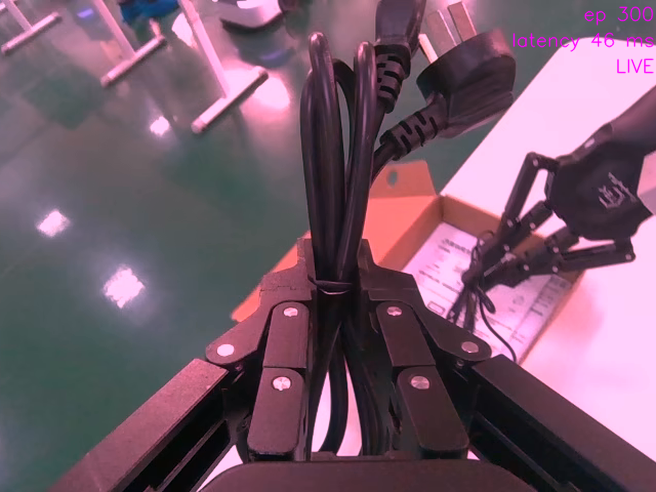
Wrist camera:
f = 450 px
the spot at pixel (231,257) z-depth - 1.66 meters.
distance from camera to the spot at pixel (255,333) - 0.11 meters.
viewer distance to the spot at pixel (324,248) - 0.14 meters.
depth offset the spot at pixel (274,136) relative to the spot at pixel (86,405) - 0.61 meters.
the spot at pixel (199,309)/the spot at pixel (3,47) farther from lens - The spot at pixel (3,47).
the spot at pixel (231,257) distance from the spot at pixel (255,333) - 1.58 meters.
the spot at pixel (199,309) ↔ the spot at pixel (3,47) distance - 2.58 meters.
